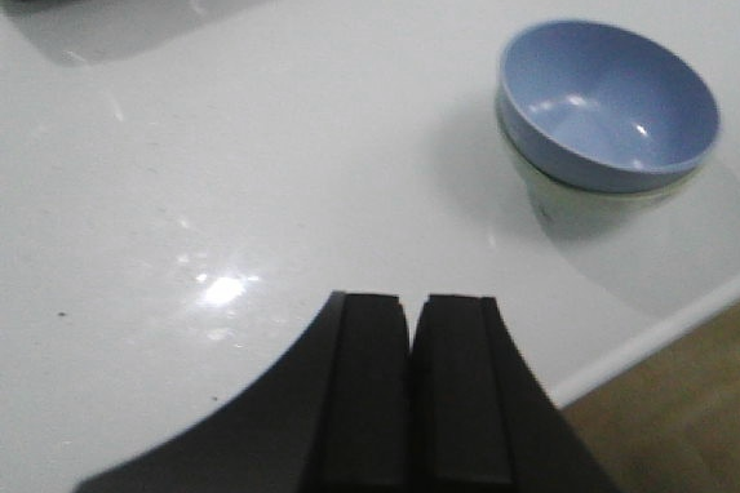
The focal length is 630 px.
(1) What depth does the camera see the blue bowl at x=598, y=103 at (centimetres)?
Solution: 43.7
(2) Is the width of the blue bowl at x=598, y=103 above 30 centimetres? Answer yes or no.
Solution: no
